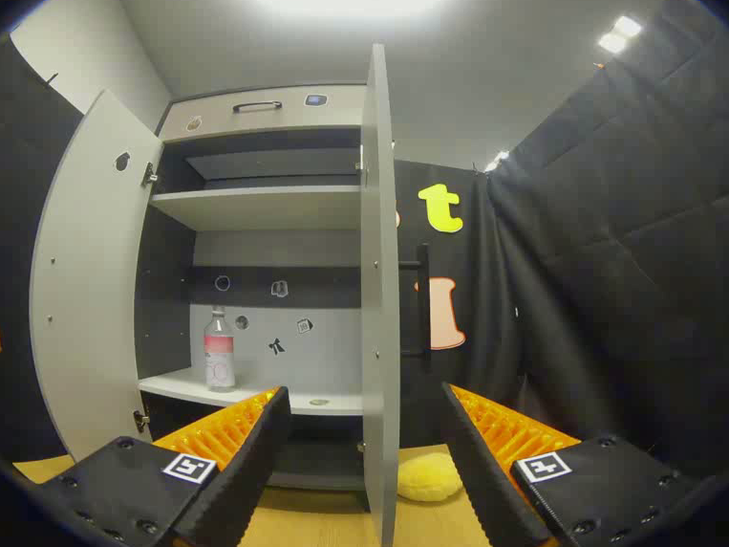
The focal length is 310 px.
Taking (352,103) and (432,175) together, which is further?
(432,175)

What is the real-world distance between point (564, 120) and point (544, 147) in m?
0.173

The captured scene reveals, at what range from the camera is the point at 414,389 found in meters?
1.103

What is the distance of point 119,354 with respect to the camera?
1.693ft

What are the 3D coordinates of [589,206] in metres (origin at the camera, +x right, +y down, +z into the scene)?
(0.785, -0.255, 0.831)

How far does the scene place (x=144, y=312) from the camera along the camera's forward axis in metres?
0.625

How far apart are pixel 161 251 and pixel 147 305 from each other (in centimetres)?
17.0

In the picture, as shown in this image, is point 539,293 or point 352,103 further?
point 539,293

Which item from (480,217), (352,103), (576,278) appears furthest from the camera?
(480,217)

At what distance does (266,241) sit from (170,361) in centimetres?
49.0

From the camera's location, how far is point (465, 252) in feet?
4.256

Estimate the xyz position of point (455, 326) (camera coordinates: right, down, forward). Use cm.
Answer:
(36.5, 24.5, 118.1)

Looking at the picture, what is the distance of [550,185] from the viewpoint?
1.023m

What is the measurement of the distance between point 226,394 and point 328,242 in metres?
0.530

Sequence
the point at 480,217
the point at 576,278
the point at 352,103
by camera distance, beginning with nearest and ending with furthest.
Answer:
the point at 352,103
the point at 576,278
the point at 480,217

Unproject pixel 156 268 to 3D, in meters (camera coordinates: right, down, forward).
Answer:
(-0.548, -0.009, 0.673)

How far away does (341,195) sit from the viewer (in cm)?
62.8

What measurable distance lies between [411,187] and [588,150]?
798mm

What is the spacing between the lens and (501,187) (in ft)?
4.452

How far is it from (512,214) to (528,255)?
0.230 meters

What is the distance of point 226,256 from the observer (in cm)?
82.0

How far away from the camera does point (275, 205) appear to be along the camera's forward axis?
2.205ft
